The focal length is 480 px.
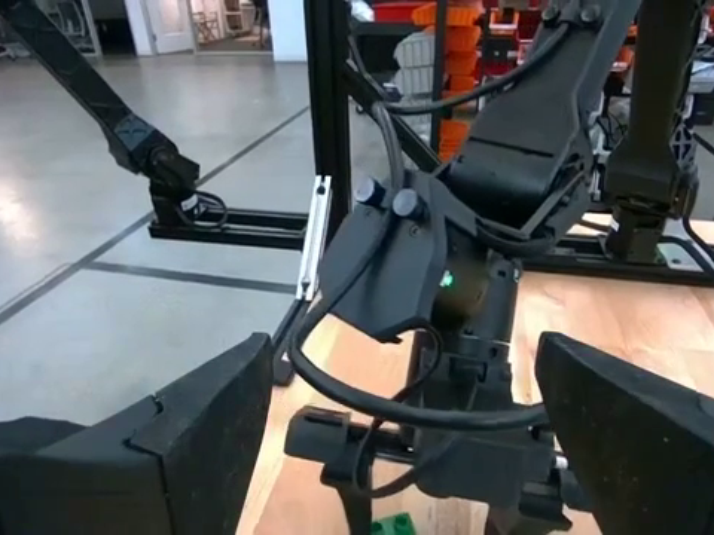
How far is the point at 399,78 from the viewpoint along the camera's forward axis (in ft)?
8.243

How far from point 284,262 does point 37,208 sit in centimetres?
169.5

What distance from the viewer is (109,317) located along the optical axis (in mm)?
1914

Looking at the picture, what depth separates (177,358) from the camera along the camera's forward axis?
169.5 cm

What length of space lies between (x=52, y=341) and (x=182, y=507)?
81.89 inches

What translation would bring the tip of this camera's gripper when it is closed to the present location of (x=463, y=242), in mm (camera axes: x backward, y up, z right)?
(-116, 30, 39)

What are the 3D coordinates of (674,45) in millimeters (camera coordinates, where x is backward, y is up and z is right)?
(-392, 183, 261)

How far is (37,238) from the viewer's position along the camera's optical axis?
2517 millimetres

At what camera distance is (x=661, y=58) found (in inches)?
15.92

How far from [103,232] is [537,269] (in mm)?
2520

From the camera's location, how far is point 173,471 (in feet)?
0.199

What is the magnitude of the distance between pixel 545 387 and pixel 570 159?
0.628 feet

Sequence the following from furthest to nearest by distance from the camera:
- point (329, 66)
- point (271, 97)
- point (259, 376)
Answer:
point (271, 97) → point (329, 66) → point (259, 376)

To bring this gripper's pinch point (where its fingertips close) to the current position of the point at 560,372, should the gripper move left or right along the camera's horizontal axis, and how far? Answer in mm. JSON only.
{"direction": "right", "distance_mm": 29}

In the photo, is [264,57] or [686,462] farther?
[264,57]

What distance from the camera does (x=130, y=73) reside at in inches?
208.05

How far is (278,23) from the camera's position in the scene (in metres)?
5.286

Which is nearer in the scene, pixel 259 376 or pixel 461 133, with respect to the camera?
pixel 259 376

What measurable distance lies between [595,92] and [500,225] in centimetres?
10.0

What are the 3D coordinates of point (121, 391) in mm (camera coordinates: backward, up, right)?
(-1571, -408, -776)

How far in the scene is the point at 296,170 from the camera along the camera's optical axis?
3.134m

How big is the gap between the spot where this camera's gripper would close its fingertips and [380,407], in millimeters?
73

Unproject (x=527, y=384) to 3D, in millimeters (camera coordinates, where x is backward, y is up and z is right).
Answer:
(-425, -103, 151)

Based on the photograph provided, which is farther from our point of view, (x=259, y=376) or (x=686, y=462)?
(x=259, y=376)

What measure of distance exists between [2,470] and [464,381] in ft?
0.718

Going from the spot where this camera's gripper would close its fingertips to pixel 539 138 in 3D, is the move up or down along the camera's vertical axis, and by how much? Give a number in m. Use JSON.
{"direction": "up", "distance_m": 0.087}

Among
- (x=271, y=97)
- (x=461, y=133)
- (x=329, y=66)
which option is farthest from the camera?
(x=271, y=97)
